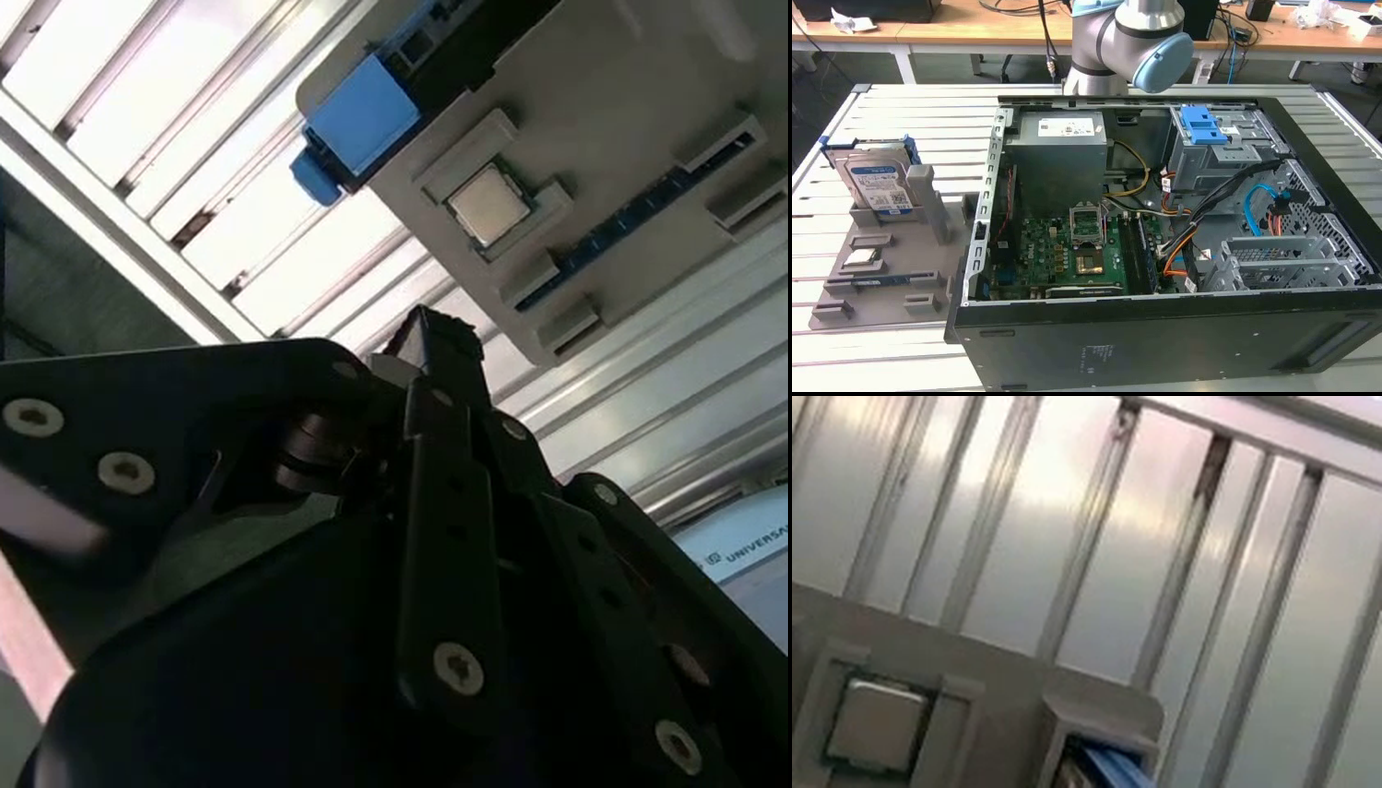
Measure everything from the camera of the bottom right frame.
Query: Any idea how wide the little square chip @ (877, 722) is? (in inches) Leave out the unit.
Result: 1.2
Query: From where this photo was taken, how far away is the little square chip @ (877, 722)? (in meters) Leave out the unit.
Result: 0.357
